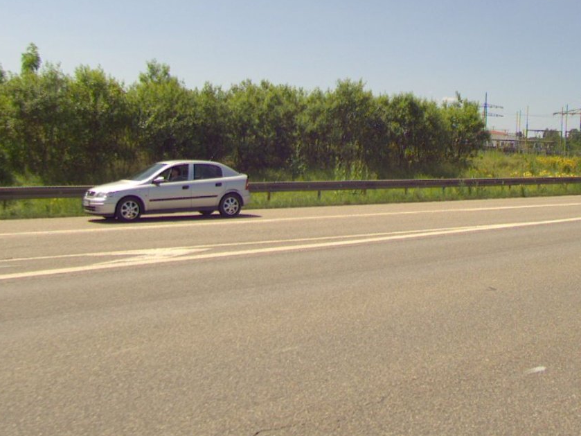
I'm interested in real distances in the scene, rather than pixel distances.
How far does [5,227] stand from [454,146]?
24.7m

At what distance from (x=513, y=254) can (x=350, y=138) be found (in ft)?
64.9

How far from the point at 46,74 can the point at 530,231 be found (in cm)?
1615

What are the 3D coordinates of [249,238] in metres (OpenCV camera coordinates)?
(-0.74, 0.35, 12.69)

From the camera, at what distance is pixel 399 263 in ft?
31.8

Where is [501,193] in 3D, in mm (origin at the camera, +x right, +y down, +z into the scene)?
(8514, -937, 27380)

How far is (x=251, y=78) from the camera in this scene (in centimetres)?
3141

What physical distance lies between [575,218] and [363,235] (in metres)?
6.98

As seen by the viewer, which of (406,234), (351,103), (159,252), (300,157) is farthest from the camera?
(300,157)

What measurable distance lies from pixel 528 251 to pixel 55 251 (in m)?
7.50

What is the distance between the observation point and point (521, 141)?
1633 inches

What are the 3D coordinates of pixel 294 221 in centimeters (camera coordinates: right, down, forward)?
(12, 7, 1608)

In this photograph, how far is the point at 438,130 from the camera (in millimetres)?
32740

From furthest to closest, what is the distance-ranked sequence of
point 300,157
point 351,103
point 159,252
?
point 300,157 > point 351,103 > point 159,252

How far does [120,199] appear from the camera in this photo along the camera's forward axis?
16.1 meters

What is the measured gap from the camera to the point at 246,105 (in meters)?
27.3

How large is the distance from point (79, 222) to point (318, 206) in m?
8.04

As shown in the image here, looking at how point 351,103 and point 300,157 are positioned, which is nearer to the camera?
point 351,103

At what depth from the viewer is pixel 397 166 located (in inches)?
1263

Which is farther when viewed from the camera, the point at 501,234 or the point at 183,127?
the point at 183,127

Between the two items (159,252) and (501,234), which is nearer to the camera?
(159,252)

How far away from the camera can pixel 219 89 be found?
84.4ft

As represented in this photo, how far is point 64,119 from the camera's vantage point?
2273cm
